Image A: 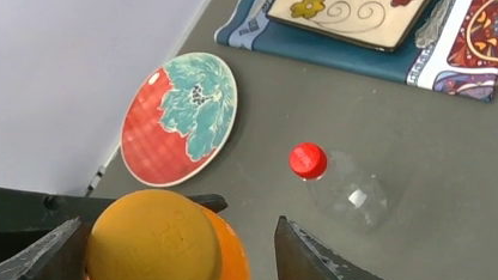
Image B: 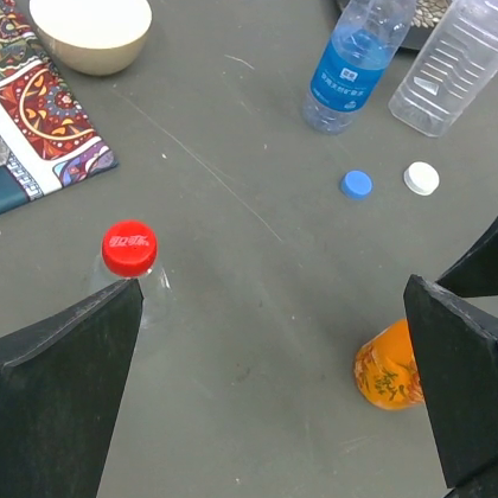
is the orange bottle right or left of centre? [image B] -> Right
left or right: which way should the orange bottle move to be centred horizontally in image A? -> Right
